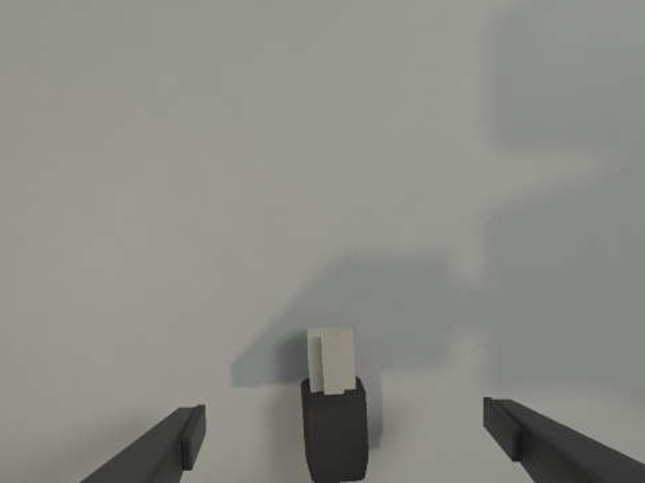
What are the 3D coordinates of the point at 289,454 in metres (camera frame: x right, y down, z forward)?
(-0.010, 0.061, 0.129)

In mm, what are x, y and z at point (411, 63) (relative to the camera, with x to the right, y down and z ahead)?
(23, -46, 120)

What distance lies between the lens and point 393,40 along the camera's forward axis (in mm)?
119

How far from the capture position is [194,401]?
0.125 meters

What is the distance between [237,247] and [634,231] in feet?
0.359

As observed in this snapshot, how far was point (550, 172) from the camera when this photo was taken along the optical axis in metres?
0.127

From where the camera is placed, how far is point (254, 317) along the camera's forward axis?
12.4cm

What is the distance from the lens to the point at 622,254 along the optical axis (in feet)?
0.430

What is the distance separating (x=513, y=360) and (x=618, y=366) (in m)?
0.030

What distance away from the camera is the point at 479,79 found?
12.2 centimetres

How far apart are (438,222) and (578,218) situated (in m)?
0.039

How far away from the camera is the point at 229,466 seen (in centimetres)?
12.8

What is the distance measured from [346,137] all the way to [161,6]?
0.188 feet

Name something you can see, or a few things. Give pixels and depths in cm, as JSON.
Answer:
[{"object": "plug", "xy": [333, 408], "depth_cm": 11.5}]

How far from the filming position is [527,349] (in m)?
0.132
